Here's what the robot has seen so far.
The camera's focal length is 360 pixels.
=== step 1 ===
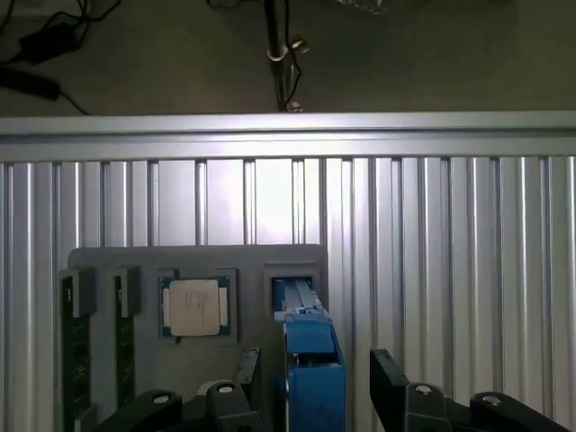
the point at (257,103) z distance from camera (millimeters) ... 1135
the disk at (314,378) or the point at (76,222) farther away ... point at (76,222)
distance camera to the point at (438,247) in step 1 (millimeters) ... 285
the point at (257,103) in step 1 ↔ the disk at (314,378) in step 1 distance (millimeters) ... 1103
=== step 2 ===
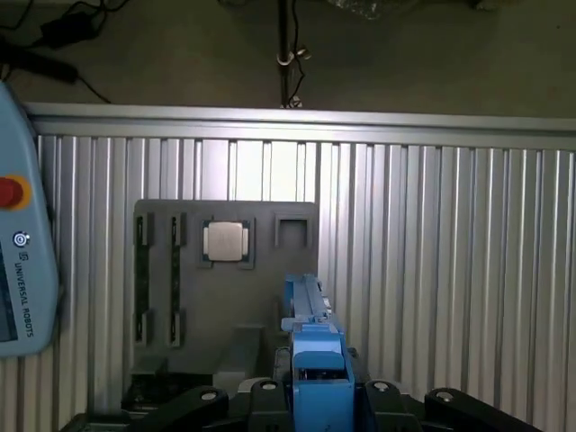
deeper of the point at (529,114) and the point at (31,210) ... point at (529,114)
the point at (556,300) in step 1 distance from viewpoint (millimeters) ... 284
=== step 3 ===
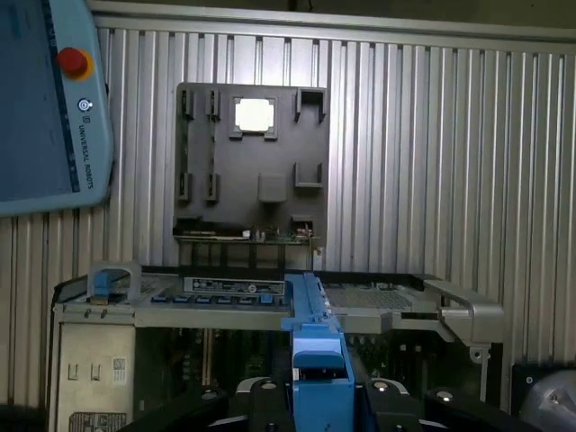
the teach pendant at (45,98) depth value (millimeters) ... 439
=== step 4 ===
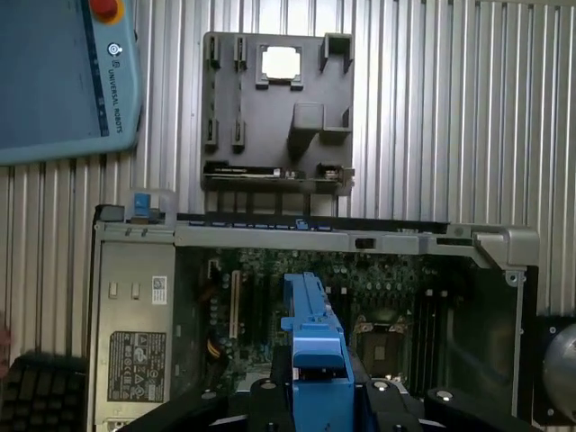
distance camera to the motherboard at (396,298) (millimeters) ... 478
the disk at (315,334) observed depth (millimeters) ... 125
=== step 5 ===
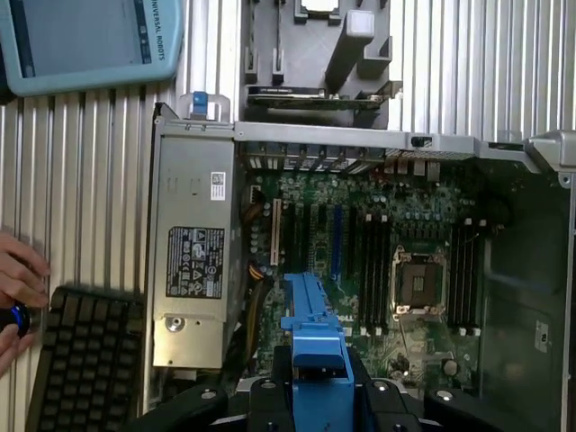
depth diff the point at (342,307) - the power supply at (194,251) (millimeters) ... 155
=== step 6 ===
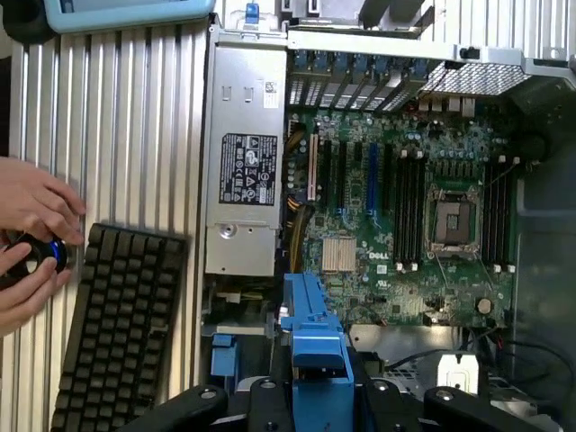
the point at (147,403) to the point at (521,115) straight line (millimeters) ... 624
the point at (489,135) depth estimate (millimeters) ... 487
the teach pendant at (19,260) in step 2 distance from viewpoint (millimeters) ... 366
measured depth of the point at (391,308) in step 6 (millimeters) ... 481
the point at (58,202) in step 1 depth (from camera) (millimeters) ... 288
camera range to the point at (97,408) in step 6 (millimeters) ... 452
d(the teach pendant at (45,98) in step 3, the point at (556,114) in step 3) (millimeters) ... 699
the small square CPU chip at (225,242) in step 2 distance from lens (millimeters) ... 386
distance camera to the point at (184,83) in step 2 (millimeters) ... 1243
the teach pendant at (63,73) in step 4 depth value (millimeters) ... 445
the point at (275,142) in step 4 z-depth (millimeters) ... 479
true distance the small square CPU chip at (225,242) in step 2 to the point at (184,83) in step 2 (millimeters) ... 1039
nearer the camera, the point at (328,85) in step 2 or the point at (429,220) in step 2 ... point at (429,220) in step 2
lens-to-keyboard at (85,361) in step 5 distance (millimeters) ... 448
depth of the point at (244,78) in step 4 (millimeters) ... 479
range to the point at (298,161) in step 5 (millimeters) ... 400
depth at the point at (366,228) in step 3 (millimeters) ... 493
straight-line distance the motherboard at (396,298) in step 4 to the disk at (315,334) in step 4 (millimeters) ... 384
